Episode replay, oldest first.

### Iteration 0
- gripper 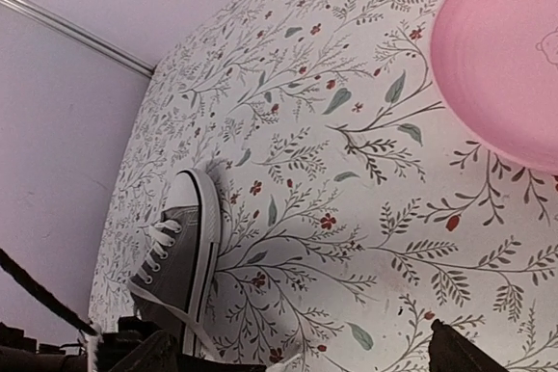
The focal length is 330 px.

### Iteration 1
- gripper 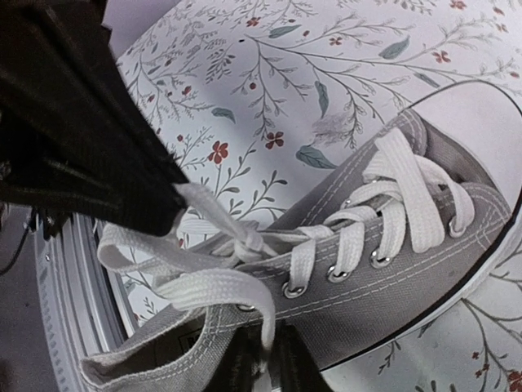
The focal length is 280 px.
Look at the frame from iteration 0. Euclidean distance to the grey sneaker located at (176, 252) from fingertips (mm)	269
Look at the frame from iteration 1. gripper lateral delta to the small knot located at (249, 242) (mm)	5 left
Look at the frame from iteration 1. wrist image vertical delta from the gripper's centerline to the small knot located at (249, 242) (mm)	41 up
